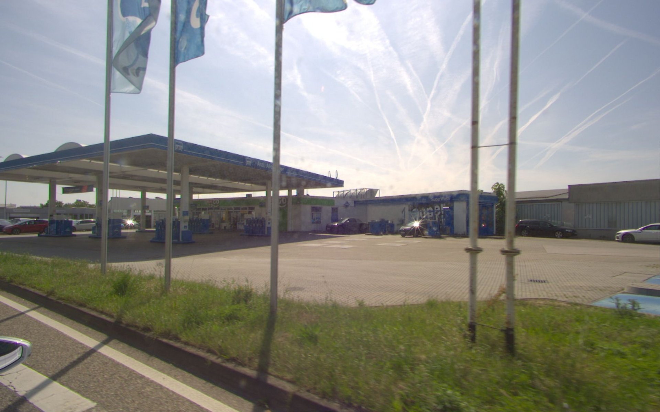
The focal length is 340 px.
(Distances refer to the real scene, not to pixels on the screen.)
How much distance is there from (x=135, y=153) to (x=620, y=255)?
85.7 feet

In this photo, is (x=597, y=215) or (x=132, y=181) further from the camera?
(x=132, y=181)

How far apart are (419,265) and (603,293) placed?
5797 millimetres

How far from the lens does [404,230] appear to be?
2893 cm

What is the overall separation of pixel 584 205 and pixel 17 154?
45826 mm

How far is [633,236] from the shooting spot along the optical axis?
24.3 metres

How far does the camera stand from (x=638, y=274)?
11343mm

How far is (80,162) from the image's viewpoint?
23780mm

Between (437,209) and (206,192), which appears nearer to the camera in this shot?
(437,209)

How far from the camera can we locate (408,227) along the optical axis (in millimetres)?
28726

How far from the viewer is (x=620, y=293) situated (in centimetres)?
810

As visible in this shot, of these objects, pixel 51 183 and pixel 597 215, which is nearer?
pixel 597 215

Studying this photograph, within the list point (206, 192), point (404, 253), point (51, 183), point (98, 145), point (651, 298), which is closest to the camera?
point (651, 298)

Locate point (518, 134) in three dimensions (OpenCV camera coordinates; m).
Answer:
(1.85, -0.74, 3.31)

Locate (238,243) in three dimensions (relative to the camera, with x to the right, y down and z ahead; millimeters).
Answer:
(-5921, 1970, 21777)

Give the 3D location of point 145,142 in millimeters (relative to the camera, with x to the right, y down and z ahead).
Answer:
(-9414, -3418, 17221)

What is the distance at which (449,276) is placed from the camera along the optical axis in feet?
35.0

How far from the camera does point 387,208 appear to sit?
37081 millimetres

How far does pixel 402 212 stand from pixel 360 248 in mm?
17728

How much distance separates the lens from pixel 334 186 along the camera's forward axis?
35.4 meters

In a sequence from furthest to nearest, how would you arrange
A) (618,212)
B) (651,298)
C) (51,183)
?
(51,183), (618,212), (651,298)

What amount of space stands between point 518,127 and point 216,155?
63.7 feet

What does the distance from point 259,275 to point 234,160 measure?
530 inches
